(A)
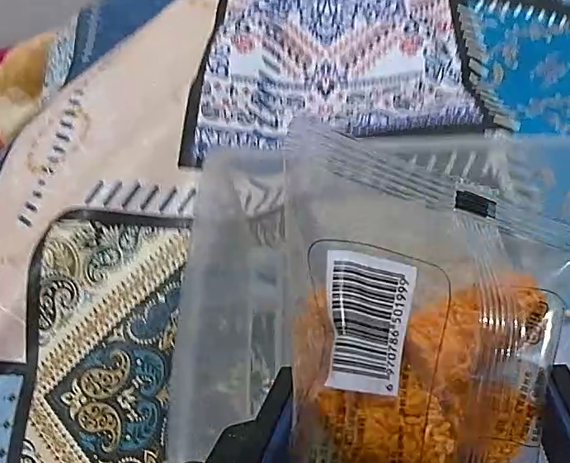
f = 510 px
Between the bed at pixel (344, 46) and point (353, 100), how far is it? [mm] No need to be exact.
Approx. 50 mm.

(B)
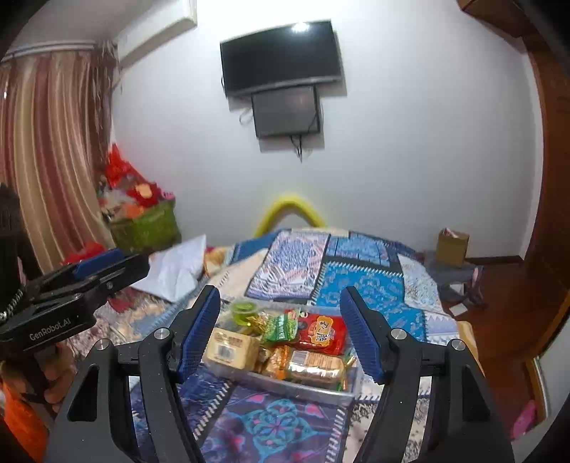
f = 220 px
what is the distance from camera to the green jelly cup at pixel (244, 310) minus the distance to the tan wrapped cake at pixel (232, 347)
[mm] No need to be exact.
Approx. 94 mm.

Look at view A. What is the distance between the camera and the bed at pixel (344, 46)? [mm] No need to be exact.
Approx. 316 mm.

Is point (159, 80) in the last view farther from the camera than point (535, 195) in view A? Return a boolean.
True

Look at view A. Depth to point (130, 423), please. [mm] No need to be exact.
Approx. 207 mm.

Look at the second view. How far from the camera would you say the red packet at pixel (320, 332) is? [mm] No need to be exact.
Approx. 322 mm.

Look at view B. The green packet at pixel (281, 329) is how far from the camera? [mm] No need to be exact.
Approx. 316 mm.

